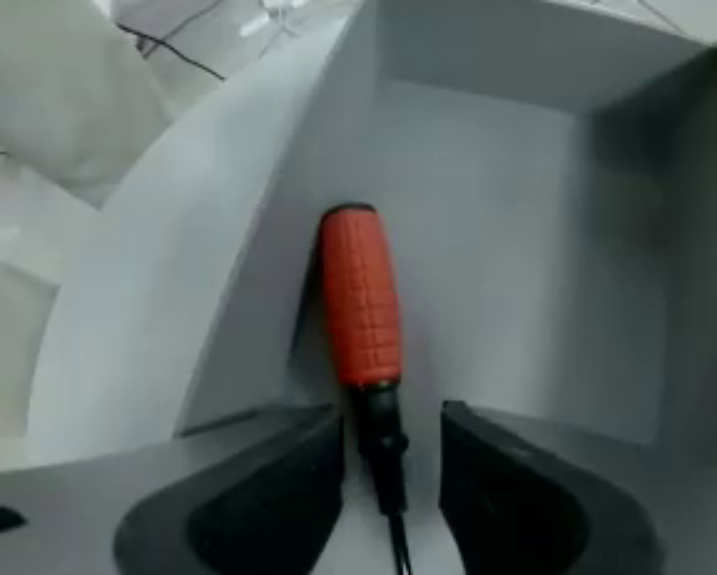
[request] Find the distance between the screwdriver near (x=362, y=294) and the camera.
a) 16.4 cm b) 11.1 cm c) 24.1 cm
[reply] b
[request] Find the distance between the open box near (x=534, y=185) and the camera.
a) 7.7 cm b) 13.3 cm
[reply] b
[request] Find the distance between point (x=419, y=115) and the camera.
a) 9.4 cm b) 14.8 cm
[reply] b
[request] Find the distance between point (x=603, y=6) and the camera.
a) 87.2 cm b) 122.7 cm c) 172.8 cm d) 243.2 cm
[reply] a
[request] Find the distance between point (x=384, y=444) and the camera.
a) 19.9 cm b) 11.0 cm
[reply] b
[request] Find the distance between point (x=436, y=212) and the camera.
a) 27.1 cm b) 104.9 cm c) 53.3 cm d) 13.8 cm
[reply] d
